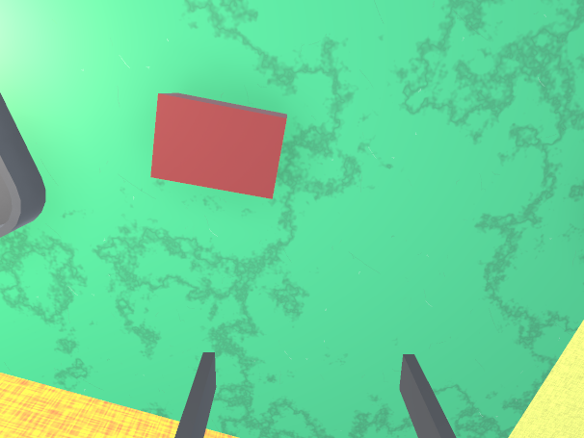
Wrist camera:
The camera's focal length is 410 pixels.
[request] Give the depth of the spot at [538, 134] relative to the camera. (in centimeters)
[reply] 28.5cm
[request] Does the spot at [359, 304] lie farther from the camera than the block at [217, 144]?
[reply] yes
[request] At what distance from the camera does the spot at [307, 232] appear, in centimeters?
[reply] 30.6cm
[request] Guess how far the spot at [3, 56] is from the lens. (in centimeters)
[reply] 26.8cm
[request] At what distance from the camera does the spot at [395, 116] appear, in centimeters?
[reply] 28.1cm
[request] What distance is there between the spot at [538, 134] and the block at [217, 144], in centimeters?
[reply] 22.0cm
